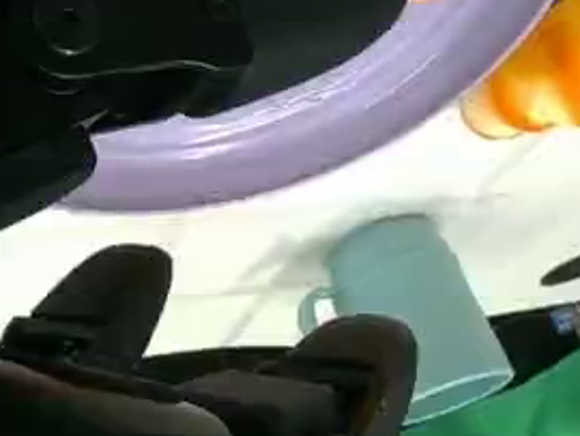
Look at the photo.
Looking through the camera, the point at x=258, y=336 is about 55 cm away.
Of the point at x=529, y=3 and the point at x=372, y=226, the one with the larger depth is the point at x=372, y=226.
In this image, the depth of the point at x=527, y=226 is roughly 54 cm.
Between the point at x=475, y=192 and the point at x=409, y=63, the greater distance from the camera belongs to the point at x=475, y=192.
The estimated depth of the point at x=291, y=308 from the camera is 53 cm.
